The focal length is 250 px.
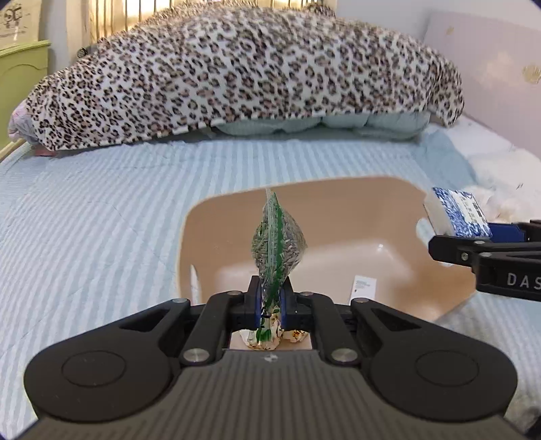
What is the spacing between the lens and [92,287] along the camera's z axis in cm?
26.6

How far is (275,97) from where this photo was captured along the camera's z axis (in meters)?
0.56

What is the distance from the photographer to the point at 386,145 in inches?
25.50

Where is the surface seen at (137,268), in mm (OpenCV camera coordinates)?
(-179, 64, 300)

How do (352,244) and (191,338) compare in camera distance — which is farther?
(352,244)

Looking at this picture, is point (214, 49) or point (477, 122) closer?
point (214, 49)

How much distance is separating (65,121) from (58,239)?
419mm

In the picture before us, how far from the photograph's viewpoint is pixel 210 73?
1.651 feet

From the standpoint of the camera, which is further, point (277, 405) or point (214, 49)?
point (214, 49)

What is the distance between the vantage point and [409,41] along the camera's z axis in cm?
50.8

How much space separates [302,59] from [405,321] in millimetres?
597

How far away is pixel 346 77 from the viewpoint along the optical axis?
539 millimetres

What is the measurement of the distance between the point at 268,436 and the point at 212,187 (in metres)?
0.45

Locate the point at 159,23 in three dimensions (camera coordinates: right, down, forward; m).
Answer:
(-0.354, -0.619, 0.556)

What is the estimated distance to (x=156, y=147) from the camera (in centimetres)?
56.6

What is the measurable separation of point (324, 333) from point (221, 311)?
0.04 meters

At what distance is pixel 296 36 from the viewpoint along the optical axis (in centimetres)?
50.1

